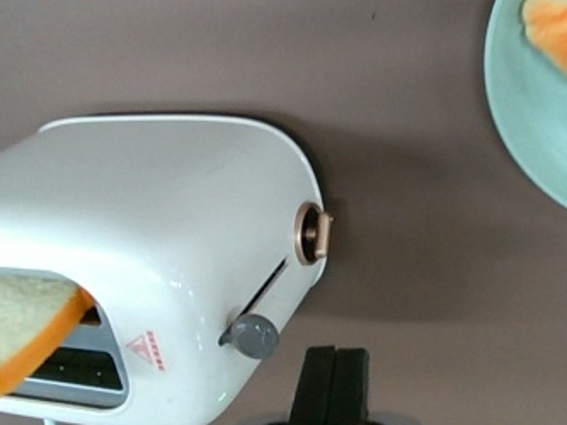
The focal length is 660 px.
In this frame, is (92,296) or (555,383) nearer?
(92,296)

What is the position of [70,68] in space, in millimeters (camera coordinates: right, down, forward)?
(-149, -103, 483)

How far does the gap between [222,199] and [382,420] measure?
0.23 meters

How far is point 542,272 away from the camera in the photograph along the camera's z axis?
16.11 inches

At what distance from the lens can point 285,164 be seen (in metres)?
0.41

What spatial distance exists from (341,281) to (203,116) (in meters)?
0.15

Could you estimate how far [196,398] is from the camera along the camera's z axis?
13.61 inches

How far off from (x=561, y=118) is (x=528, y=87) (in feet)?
0.09

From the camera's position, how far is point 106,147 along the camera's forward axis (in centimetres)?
42.5

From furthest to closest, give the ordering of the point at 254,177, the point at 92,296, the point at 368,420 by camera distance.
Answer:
the point at 254,177, the point at 92,296, the point at 368,420

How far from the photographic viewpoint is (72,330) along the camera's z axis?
36.4cm

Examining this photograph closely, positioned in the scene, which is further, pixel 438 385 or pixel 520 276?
pixel 438 385

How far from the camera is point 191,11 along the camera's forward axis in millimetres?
421

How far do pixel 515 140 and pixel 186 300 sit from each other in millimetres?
196

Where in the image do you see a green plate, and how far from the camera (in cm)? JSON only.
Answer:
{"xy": [564, 135], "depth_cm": 35.5}

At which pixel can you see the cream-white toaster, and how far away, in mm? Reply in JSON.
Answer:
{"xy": [111, 254], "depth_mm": 322}

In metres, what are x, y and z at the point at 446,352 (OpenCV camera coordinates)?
(0.118, 0.101, 0.472)

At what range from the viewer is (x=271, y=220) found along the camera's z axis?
0.39 m

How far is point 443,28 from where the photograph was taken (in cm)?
36.0
